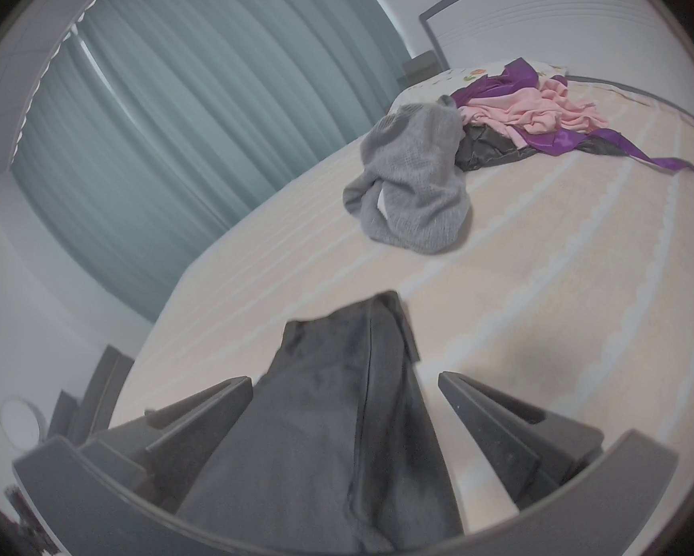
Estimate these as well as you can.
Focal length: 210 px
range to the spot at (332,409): 15.1 cm.
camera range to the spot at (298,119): 105.1 cm.
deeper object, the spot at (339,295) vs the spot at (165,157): The spot at (165,157).
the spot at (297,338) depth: 20.9 cm.
